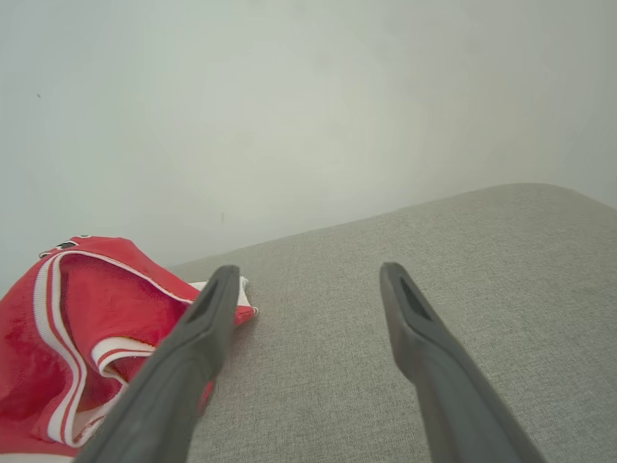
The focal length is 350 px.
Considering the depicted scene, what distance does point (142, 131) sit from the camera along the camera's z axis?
55.8 cm

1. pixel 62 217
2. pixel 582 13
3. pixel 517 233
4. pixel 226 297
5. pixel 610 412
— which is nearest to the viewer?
pixel 226 297

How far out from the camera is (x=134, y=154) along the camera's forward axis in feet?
1.872

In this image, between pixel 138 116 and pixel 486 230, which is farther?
pixel 138 116

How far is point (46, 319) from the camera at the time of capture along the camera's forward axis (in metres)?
0.210

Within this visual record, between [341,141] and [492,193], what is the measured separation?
239 millimetres

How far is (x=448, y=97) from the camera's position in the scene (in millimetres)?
547

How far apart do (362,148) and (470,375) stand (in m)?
0.532

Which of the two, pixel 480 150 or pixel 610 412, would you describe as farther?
pixel 480 150

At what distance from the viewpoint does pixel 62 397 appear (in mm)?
211

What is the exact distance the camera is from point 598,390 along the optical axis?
17.4 cm

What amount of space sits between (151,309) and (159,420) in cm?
18.3

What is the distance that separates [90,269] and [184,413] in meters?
0.193

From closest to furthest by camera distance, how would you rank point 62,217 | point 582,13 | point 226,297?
point 226,297
point 582,13
point 62,217

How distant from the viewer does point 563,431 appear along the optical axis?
6.36 inches

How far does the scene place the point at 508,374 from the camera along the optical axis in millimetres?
197

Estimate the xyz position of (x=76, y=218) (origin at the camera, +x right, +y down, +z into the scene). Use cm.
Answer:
(-39.0, -2.1, 60.5)

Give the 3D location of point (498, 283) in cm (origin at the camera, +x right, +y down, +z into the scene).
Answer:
(15.2, 4.1, 27.1)

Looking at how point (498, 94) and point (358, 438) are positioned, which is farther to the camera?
point (498, 94)

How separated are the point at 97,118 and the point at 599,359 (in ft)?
2.143

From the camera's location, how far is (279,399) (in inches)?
8.63

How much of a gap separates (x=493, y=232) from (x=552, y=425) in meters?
0.209

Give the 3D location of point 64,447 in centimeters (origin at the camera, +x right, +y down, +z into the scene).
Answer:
(-14.3, 12.6, 19.5)
